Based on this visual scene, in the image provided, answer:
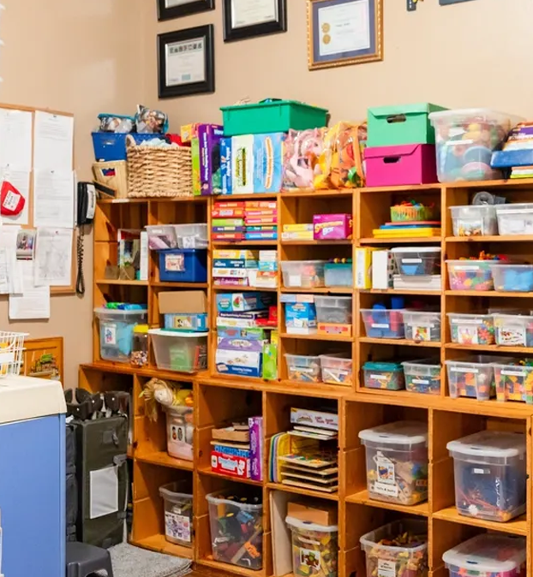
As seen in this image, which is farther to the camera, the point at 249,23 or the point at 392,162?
the point at 249,23

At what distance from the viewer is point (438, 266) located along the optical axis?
12.3 ft

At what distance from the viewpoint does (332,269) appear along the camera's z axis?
401 centimetres

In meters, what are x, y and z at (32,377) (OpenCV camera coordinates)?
(-1.04, 0.39, 4.31)

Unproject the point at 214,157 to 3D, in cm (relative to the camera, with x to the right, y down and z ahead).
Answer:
(-23, -58, 433)

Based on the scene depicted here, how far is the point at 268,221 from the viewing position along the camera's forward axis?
4.14 meters

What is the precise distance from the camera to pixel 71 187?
469 cm

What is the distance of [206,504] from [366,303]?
1199 millimetres

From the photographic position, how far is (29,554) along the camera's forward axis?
3604mm

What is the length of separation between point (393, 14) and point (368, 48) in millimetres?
174

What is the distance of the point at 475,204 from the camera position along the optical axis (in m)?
3.62

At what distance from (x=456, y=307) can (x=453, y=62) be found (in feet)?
3.45

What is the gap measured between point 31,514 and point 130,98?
233cm

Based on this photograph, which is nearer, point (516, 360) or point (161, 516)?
point (516, 360)

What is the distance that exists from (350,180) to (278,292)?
0.57m

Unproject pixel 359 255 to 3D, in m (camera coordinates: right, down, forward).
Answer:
(0.37, -0.13, 3.86)

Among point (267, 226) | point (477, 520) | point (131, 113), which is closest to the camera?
point (477, 520)

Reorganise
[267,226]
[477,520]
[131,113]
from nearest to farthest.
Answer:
[477,520] → [267,226] → [131,113]

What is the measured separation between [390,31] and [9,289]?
80.8 inches

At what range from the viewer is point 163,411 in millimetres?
4670

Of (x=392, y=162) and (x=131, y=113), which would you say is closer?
(x=392, y=162)

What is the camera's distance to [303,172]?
4.04 meters

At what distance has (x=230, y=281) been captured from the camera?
4.28 m
